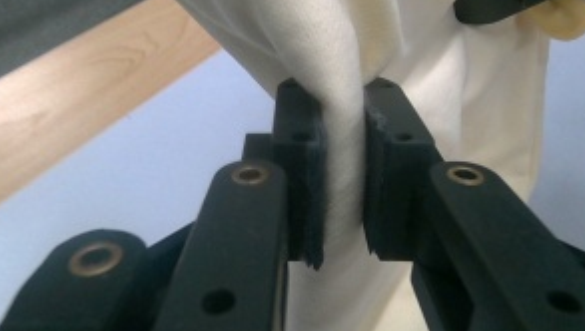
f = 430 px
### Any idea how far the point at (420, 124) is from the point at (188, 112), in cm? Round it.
~22 centimeters

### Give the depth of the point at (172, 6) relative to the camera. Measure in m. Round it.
~0.36 meters

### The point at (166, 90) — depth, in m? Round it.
~0.29 meters

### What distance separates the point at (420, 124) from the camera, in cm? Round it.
~9 centimeters

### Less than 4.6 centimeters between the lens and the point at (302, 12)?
no

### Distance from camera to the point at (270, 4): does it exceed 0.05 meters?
yes

